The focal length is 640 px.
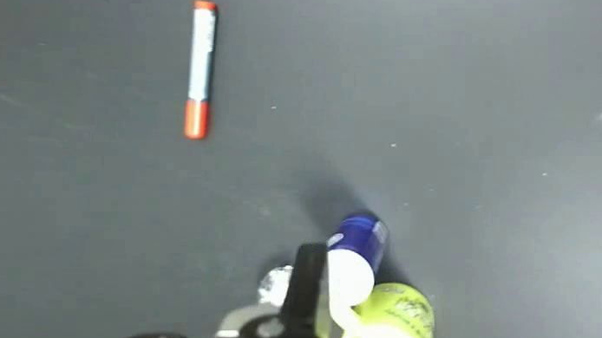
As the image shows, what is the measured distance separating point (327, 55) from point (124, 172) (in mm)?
249

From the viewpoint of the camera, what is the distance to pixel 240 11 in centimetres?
61.4

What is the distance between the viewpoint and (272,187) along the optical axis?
0.653 m

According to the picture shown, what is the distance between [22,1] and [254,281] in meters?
0.357

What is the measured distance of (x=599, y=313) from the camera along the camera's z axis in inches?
23.45

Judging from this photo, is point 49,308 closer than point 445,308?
No

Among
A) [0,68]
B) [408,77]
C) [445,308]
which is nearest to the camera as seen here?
[408,77]

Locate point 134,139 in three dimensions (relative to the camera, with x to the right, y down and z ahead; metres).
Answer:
(-0.166, -0.030, 0.677)

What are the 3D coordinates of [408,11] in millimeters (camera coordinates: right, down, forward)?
(98, -142, 574)

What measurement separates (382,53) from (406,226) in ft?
0.564

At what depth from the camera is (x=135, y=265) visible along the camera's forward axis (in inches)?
28.26

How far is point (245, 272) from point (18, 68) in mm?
305

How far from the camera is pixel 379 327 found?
0.554 meters

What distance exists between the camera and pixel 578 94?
1.805ft

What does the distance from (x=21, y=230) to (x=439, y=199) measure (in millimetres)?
458

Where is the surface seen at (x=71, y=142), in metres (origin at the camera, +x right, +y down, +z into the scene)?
(-0.233, -0.026, 0.695)

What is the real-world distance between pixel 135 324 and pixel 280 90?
32.1 cm

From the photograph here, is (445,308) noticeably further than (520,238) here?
Yes

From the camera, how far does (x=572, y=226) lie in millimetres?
581

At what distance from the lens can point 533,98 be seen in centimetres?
56.2

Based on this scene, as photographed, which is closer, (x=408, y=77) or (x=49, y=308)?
(x=408, y=77)

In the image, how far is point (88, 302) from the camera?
0.745 m

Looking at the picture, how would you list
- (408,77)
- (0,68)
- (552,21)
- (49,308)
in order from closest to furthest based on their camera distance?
(552,21), (408,77), (0,68), (49,308)
